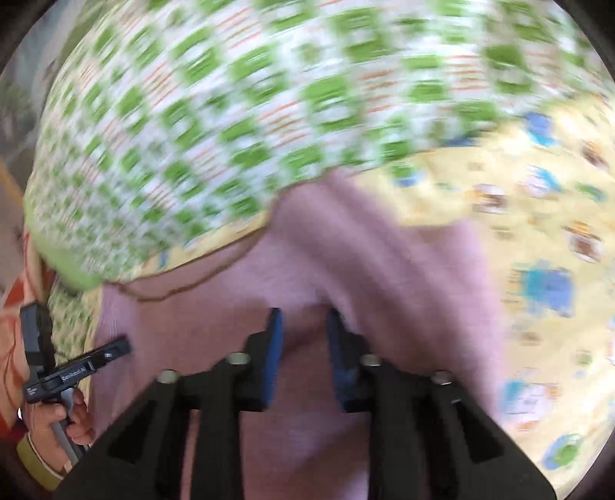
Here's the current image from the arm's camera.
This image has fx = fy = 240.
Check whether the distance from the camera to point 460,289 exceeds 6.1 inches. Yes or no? No
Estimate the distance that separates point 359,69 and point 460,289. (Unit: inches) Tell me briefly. Looks like 6.1 inches.
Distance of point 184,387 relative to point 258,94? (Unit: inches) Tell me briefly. Looks like 7.4 inches.
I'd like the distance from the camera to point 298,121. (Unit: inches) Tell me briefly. It's about 6.4 inches away.
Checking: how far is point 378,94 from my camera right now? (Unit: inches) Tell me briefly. Around 5.3 inches.
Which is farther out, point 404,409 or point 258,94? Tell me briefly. Point 258,94 lies farther out.
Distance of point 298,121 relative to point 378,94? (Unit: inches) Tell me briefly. That's roughly 2.5 inches.
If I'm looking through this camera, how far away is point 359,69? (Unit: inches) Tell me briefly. Depth: 5.0 inches.
